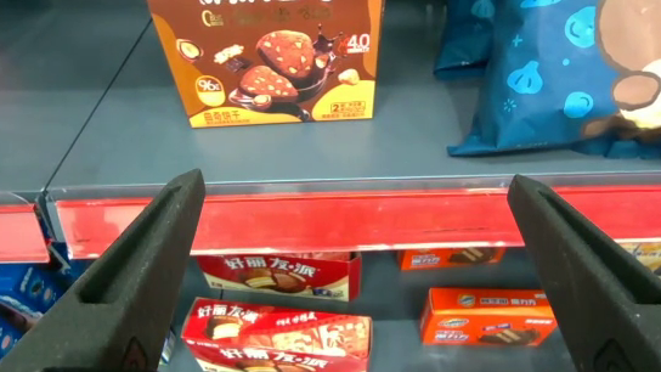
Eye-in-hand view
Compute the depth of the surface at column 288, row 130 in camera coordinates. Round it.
29 centimeters.
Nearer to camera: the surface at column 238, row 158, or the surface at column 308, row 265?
The surface at column 238, row 158.
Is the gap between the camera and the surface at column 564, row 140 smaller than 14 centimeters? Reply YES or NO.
NO.
